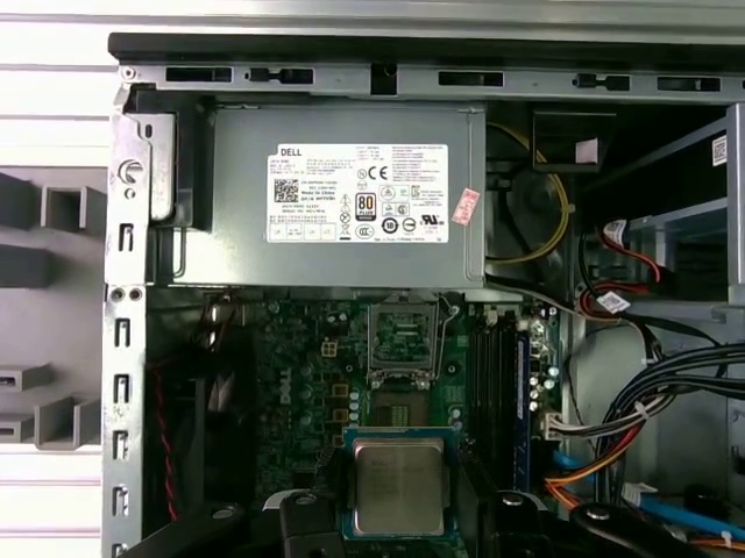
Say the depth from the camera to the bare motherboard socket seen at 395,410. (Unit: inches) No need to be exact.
It's about 13in away.
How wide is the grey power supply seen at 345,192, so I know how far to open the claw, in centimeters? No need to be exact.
I'd say 8cm.
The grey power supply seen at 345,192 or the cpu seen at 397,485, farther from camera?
I think the grey power supply.
